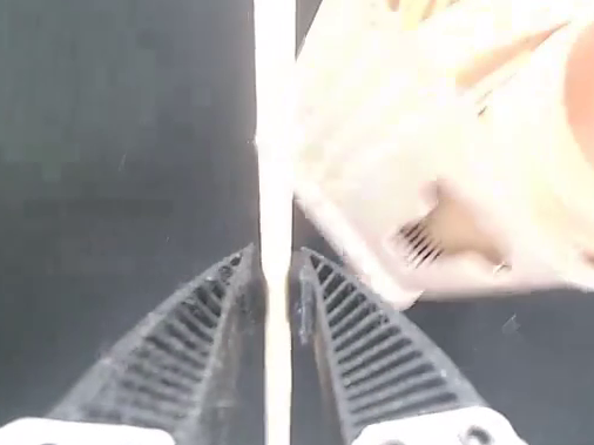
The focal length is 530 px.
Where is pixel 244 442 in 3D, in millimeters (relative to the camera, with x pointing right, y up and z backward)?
(-27, -114, -288)

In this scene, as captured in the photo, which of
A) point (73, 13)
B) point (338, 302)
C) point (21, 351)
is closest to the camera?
point (338, 302)

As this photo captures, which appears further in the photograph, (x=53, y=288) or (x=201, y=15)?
(x=201, y=15)

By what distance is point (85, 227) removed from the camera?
0.948ft

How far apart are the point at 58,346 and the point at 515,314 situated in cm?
26.7

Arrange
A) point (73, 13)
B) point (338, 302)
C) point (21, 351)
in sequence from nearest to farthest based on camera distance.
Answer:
point (338, 302) → point (21, 351) → point (73, 13)

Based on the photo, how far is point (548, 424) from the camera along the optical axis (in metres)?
0.331

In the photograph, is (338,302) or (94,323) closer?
(338,302)

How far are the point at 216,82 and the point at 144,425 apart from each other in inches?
10.54

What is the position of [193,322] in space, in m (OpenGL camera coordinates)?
(-0.020, -0.019, -0.105)

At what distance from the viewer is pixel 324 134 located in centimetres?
24.5

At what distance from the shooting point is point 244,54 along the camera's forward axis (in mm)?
331

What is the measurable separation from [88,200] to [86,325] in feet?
0.215

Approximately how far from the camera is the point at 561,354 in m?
0.343

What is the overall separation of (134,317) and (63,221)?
0.063m

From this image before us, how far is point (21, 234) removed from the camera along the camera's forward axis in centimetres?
28.1

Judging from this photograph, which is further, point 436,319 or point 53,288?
point 436,319

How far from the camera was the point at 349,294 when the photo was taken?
11.4 cm

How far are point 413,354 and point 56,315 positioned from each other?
0.232 metres

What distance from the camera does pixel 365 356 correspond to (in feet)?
0.317

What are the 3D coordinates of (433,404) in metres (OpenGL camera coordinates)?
(0.022, -0.029, -0.086)

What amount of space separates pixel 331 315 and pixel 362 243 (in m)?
0.192

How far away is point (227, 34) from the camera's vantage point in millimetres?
330
